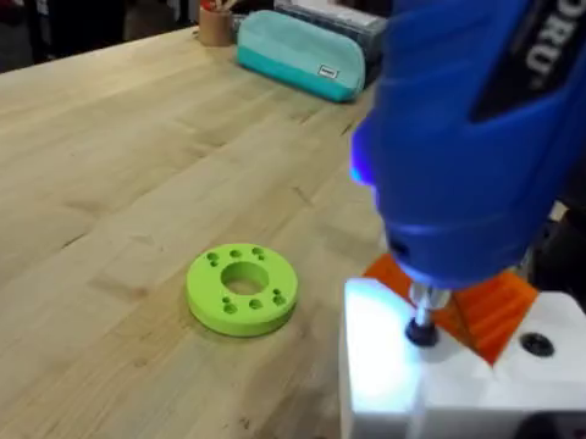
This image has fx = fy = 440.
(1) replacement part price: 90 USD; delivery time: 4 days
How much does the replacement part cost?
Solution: 90 USD
(2) whats closer to the camera the surface at (275, 132) or the surface at (127, 314)
Solution: the surface at (127, 314)
(3) So how far away from us is the spot located at (473, 378) in this picture? Roughly is fine. Don't use digits.
Solution: three inches
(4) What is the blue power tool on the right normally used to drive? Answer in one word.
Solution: Screws
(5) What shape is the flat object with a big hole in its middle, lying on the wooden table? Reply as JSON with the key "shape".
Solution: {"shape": "ring"}
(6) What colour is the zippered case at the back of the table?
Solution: The case is teal, with a lighter turquoise part.
